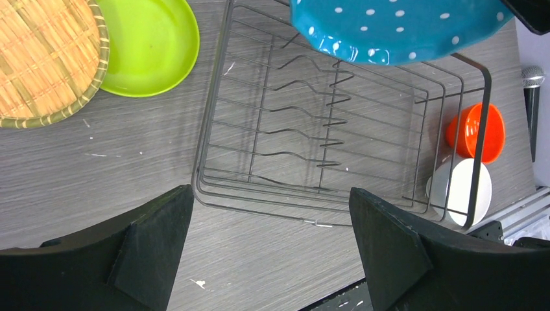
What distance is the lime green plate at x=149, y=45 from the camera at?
34.1 cm.
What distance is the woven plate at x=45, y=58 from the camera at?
29.1 cm.
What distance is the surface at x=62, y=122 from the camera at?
31.4 cm.
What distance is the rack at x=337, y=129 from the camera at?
44.8 cm.
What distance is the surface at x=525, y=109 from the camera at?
64.2 cm.
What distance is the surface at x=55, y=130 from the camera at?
31.1 cm.
